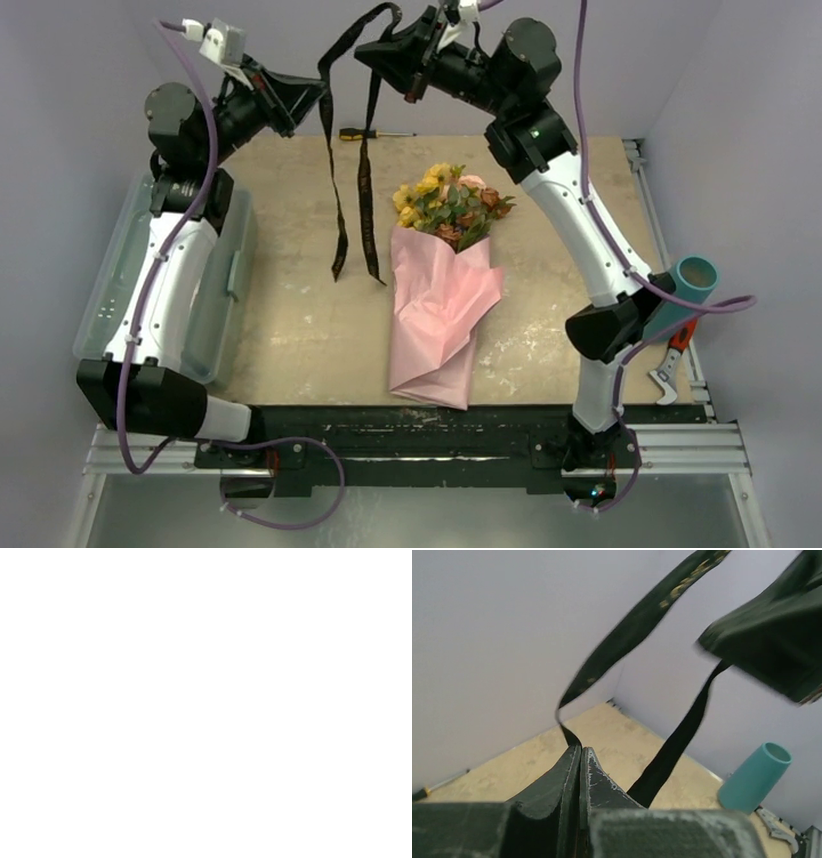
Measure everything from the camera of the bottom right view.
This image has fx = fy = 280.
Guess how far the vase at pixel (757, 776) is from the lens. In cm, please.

70.8 centimeters.

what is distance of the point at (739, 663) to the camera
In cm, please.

15.3 centimeters.

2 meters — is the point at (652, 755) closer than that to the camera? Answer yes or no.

Yes.

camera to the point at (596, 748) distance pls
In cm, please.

83.7 centimeters.

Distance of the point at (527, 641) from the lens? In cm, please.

58.8 centimeters.

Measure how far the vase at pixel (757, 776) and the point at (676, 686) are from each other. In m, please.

0.357 meters.

